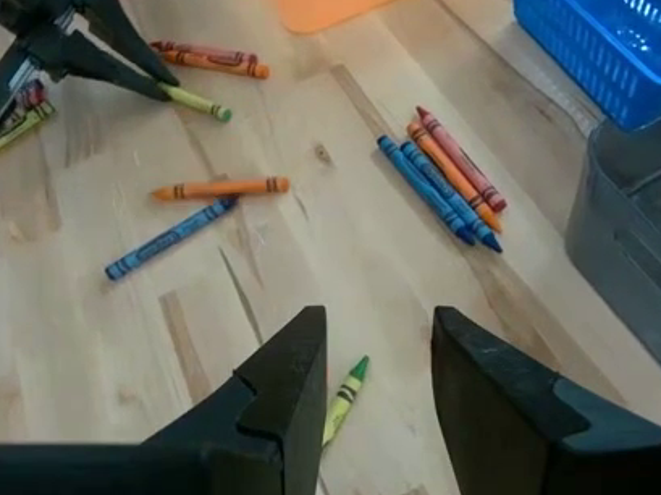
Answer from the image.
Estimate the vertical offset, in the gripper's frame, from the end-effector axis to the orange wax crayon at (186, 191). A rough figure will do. down: 0.03 m
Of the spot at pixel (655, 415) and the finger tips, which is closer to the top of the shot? the finger tips
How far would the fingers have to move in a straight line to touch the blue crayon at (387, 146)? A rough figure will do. 0.23 m
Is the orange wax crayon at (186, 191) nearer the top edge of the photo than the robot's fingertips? yes
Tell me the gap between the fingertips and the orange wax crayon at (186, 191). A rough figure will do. 0.25 m
